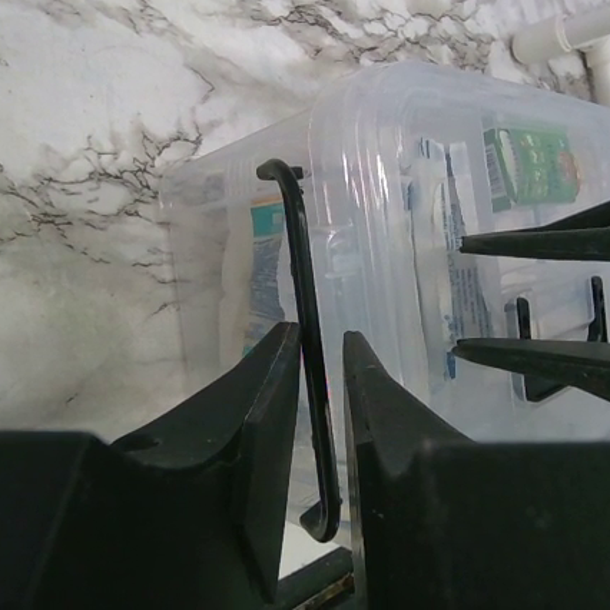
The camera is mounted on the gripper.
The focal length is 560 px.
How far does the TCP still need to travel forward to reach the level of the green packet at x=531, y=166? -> Roughly 107 millimeters.
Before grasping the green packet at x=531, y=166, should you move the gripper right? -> Yes.
